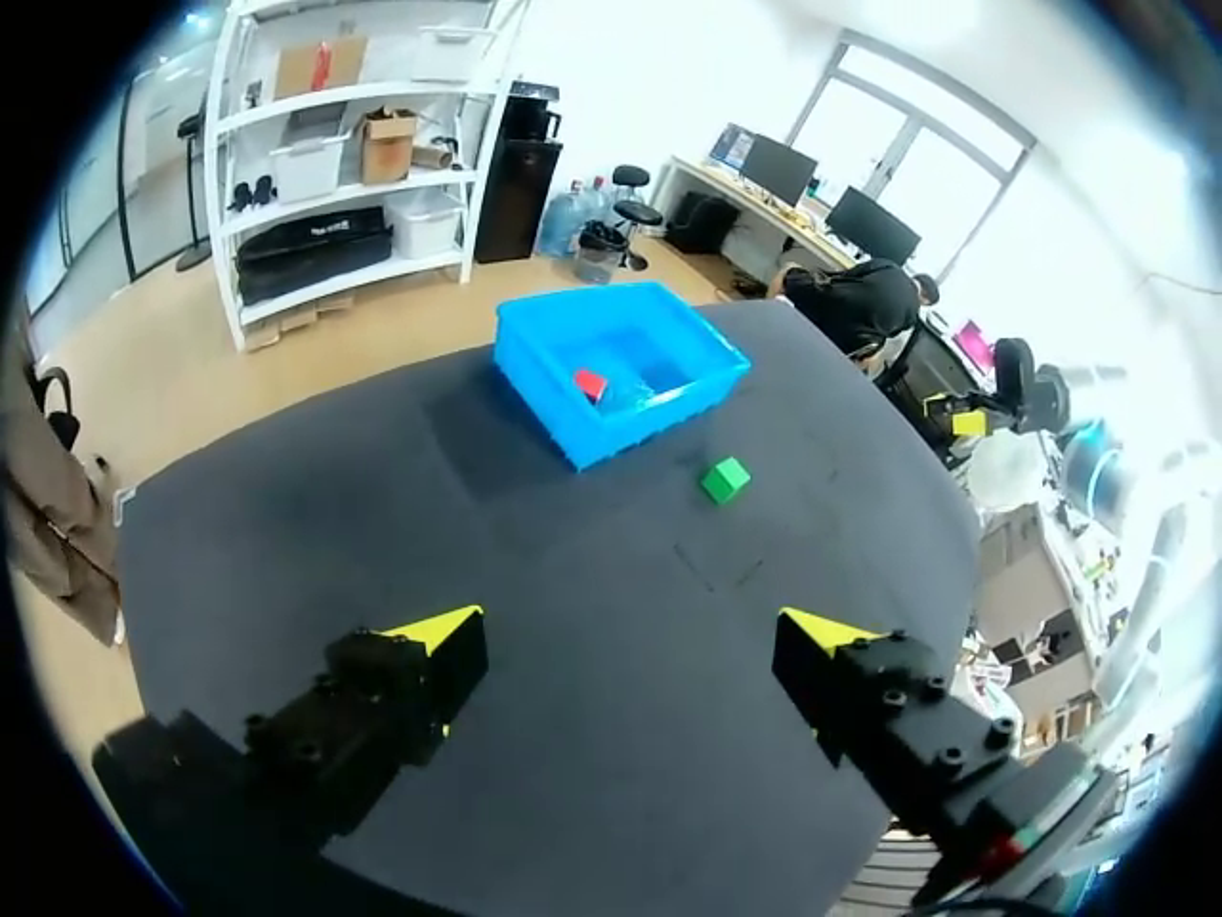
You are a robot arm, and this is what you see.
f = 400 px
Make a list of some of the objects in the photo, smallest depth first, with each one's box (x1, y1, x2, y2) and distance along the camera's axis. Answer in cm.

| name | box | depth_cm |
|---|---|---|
| green cube | [701, 457, 750, 504] | 36.5 |
| red cube | [573, 369, 607, 403] | 36.5 |
| blue plastic bin | [495, 283, 750, 470] | 47.7 |
| white storage box | [384, 187, 462, 260] | 127.0 |
| white metal shelf | [241, 246, 464, 327] | 133.4 |
| trash can | [575, 222, 628, 285] | 181.1 |
| blue water bottle | [537, 180, 584, 258] | 181.7 |
| computer monitor | [741, 136, 817, 206] | 182.3 |
| black stool | [611, 164, 663, 271] | 195.4 |
| computer monitor | [827, 187, 920, 266] | 197.9 |
| computer monitor | [710, 122, 754, 170] | 206.4 |
| black bag | [664, 191, 739, 254] | 250.5 |

